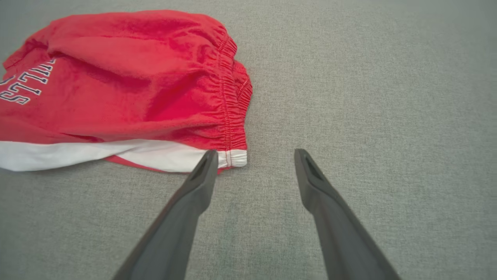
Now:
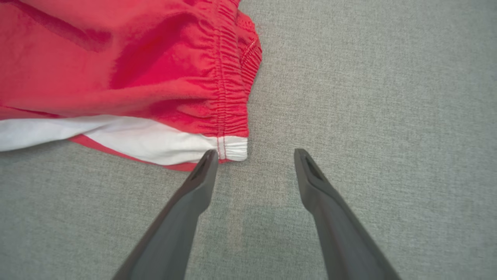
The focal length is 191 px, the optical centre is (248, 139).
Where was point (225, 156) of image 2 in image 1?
[231, 164]
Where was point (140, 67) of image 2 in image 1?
[169, 101]
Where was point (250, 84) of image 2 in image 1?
[245, 110]
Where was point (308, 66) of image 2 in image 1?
[287, 95]
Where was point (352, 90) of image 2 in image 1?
[320, 110]
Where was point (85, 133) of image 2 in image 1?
[117, 154]
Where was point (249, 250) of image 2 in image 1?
[252, 236]
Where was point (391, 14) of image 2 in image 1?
[346, 54]
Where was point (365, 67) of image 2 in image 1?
[329, 94]
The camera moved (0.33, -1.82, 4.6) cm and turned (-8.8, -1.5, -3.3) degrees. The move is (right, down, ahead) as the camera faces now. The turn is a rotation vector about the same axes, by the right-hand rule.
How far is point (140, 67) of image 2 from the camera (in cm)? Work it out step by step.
Match in image 1: (169, 101)
Lens distortion: small
Without the rotation = (169, 101) rotated by (8.8, 1.5, 3.3) degrees = (175, 65)
Disparity in x = 175 - 140 = 35 px
Pixels from centre = 175 - 248 = -73 px
Depth = (focal length * move right - pixels from centre * move ahead) / disparity = (191 * 0.33 - (-73) * 4.6) / 35 = (63.03 - (-335.8)) / 35 = 398.83 / 35 = 11.4 cm
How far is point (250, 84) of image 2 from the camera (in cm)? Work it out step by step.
Match in image 1: (245, 110)
Lens distortion: small
Without the rotation = (245, 110) rotated by (8.8, 1.5, 3.3) degrees = (253, 79)
Disparity in y = 79 - 84 = -5 px, too small to triangulate
Depth by eye ≈ 14.7 cm
